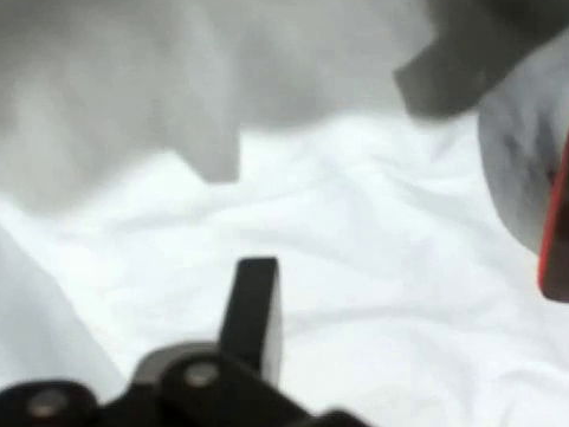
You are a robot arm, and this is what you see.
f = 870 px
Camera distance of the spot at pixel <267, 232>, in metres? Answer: 0.227 metres
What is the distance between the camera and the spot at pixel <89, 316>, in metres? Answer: 0.252 metres
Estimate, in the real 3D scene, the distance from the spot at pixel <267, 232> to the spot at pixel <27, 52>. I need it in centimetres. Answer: 7.5 centimetres
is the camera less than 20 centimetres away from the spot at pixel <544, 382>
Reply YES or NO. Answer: NO
